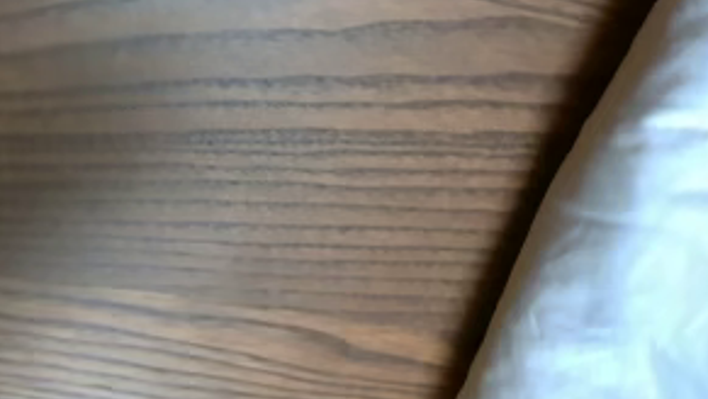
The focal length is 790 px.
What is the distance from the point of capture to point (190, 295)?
0.276m

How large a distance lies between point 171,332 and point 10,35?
117 millimetres

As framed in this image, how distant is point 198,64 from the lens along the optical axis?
0.253 m

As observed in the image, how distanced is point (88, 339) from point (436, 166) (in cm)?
13.8

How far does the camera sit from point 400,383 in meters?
0.318

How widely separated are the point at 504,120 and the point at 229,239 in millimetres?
106

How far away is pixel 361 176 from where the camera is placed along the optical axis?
285 mm

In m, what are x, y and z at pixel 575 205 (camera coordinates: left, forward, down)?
(-0.072, 0.287, 0.002)

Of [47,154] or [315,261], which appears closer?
[47,154]

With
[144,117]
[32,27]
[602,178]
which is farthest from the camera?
[602,178]

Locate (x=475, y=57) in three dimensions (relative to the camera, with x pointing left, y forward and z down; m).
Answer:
(-0.040, 0.286, -0.049)

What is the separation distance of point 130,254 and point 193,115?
5.3 centimetres

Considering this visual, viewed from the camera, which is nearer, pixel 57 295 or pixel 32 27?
pixel 32 27

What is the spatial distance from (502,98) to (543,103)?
1.6 cm

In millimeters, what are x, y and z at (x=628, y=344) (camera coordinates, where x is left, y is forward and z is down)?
(-95, 303, 52)

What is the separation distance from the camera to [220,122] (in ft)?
0.856

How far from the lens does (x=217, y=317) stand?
0.927 ft

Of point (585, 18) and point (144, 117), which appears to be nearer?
point (144, 117)

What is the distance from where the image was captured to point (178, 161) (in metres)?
0.260

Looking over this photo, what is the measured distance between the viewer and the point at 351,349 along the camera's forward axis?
0.305m

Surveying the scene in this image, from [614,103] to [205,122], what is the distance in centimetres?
13.5

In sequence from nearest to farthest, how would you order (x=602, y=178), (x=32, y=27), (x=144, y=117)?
(x=32, y=27), (x=144, y=117), (x=602, y=178)

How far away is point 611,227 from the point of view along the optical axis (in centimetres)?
28.8
